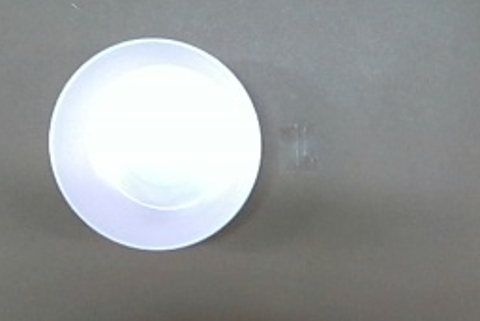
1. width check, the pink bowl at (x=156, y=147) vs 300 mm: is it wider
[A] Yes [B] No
[B] No
